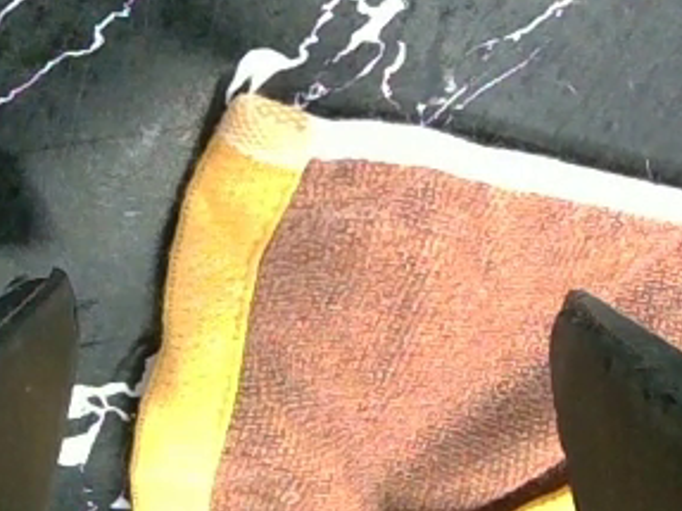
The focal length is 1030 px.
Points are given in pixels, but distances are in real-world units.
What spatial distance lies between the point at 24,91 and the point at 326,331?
70 millimetres

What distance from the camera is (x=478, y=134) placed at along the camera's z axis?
0.176 metres

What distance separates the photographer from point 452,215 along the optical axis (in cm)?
17.9

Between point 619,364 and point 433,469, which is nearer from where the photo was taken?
point 619,364

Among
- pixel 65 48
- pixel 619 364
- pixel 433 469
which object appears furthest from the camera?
pixel 433 469

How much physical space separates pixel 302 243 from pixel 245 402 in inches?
1.26

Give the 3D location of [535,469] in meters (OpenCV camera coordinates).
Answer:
(0.039, 0.043, 0.213)

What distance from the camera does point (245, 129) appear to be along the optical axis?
0.155m

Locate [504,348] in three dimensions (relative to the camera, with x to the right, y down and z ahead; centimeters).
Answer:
(3.2, 1.8, 20.2)

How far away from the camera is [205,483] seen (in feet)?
0.620

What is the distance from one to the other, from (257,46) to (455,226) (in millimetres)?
50

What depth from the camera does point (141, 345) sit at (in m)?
0.177

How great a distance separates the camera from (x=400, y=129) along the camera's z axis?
16.7 cm

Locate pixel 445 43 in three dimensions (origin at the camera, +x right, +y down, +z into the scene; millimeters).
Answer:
(17, -34, 164)

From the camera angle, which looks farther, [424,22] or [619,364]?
[424,22]

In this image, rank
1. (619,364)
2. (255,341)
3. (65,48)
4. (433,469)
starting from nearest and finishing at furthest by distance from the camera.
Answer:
1. (619,364)
2. (65,48)
3. (255,341)
4. (433,469)

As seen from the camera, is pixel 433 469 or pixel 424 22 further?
pixel 433 469

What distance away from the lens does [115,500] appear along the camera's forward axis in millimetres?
195

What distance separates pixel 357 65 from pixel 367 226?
0.095 ft

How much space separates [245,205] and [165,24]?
3.1cm

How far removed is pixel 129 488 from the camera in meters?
0.188

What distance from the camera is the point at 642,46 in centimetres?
17.8

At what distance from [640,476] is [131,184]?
0.088 meters
